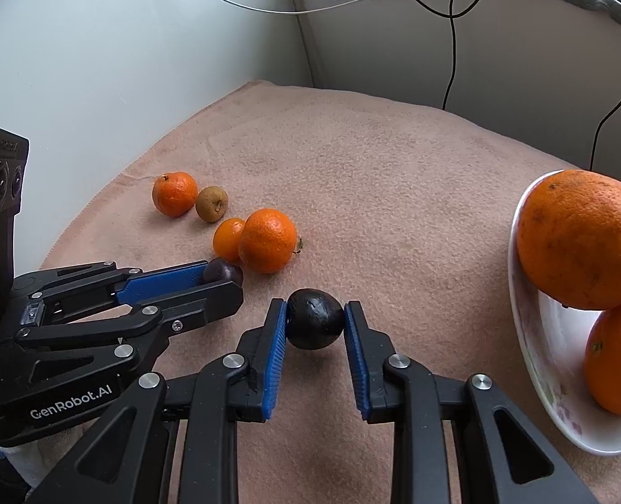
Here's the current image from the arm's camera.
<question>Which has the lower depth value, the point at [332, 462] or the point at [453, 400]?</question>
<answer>The point at [453, 400].</answer>
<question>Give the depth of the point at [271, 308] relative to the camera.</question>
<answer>11.4 centimetres.</answer>
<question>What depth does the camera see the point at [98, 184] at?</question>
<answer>25.4 centimetres.</answer>
